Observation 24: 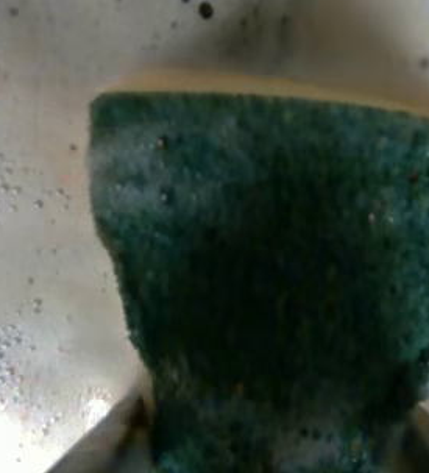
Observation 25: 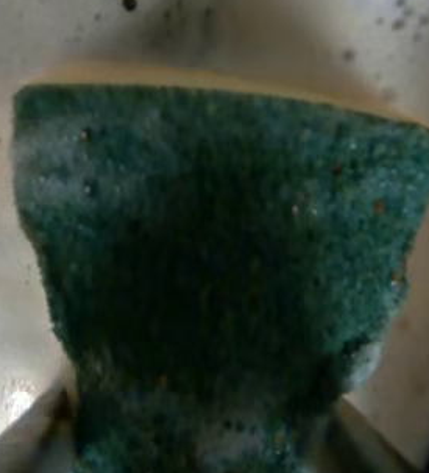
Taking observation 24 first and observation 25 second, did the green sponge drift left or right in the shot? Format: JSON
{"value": "left"}

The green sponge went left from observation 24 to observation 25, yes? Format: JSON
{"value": "yes"}

